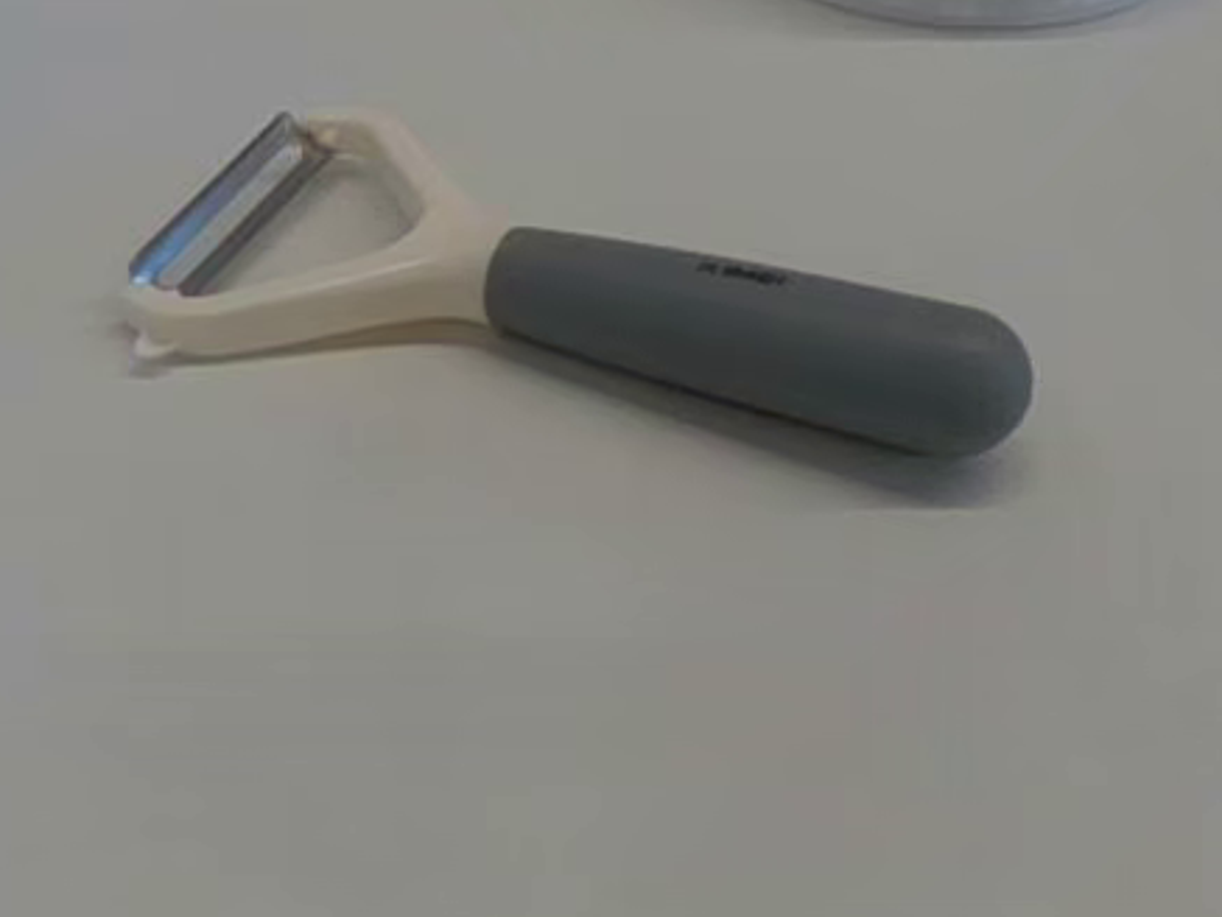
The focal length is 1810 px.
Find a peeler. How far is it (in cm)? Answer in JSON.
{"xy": [890, 367], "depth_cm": 26.4}
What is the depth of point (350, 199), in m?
0.33
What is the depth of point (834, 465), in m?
0.27
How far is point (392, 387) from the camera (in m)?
0.29
